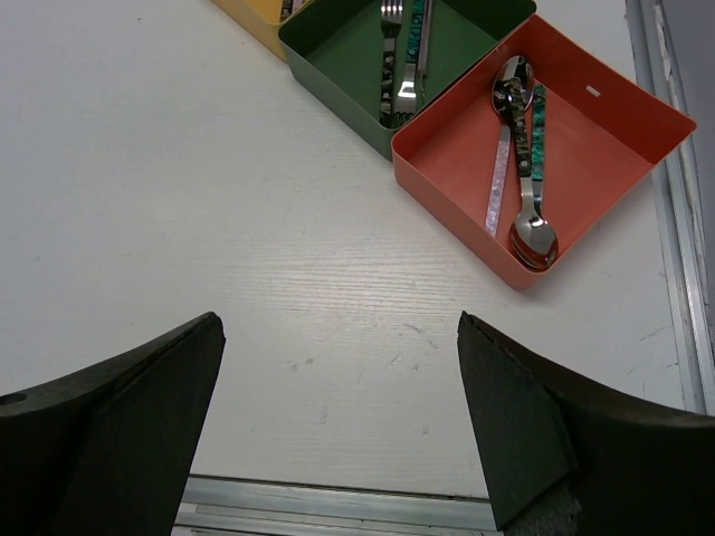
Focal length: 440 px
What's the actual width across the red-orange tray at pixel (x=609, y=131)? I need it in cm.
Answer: 20.5 centimeters
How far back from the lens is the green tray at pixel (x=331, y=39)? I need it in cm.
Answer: 51.3 centimeters
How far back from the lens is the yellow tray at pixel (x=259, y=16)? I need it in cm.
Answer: 46.5 centimeters
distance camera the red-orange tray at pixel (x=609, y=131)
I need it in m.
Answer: 0.440 meters
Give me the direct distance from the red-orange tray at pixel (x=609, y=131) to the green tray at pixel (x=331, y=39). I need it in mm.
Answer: 324 millimeters
